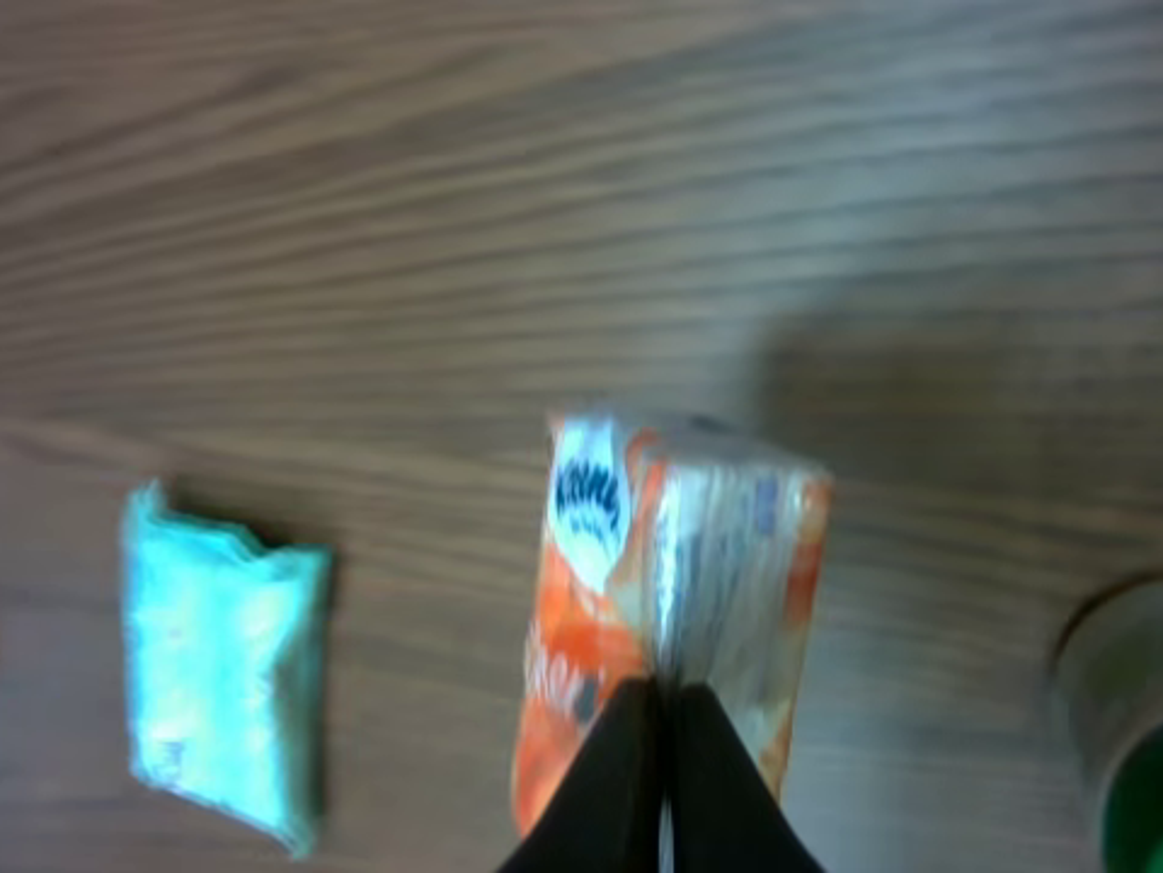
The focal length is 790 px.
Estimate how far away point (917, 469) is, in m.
0.212
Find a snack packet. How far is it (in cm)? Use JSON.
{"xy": [684, 529], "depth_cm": 9.0}
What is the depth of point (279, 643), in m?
0.261
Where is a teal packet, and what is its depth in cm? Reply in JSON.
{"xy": [226, 595], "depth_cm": 26.2}
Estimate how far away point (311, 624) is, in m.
0.272
